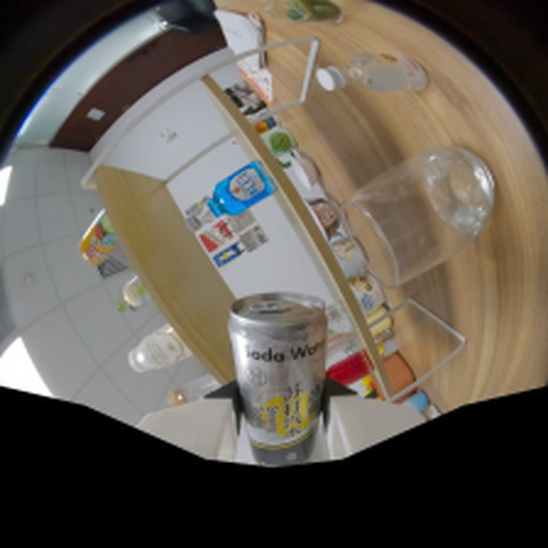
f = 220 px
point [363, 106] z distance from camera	184 mm
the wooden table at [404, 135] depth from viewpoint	160 mm
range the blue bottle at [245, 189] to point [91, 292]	1978 mm
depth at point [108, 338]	1321 mm
